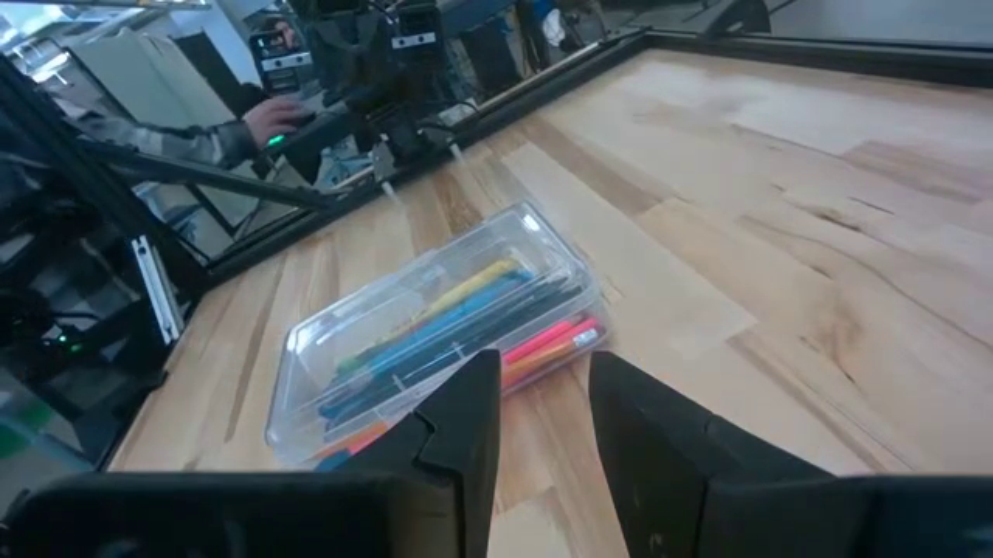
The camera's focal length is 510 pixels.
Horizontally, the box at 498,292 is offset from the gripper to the left.
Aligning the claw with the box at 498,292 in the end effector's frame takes 1.1 centimeters left and 7.0 centimeters down.
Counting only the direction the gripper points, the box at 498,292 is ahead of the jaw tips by 22.3 centimeters.
